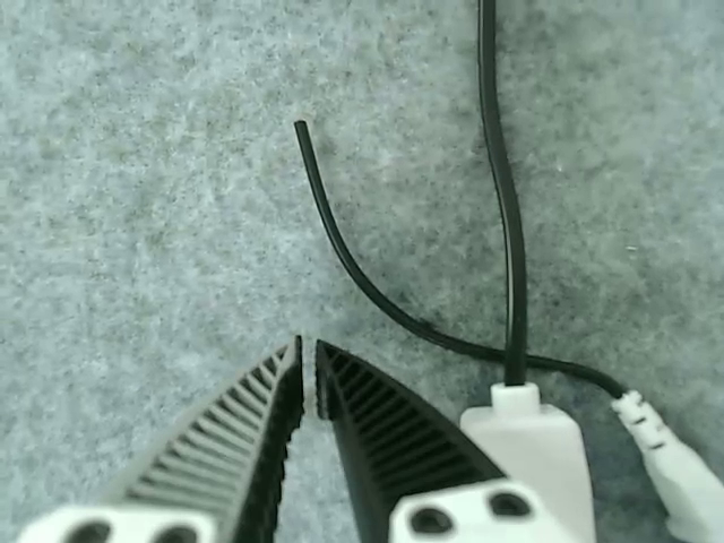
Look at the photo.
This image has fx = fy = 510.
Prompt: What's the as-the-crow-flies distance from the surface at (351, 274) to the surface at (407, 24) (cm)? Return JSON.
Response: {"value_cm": 7.2}

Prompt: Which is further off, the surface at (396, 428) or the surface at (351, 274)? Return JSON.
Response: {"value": "surface at (351, 274)"}

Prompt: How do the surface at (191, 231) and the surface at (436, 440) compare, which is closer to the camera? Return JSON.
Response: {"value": "surface at (436, 440)"}

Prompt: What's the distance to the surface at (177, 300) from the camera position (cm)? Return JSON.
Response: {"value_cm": 14.6}

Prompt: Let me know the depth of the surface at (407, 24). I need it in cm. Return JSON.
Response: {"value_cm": 14.4}

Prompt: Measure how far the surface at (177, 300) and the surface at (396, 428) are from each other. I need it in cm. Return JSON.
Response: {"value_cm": 7.9}

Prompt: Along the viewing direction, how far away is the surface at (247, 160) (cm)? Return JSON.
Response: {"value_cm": 14.6}

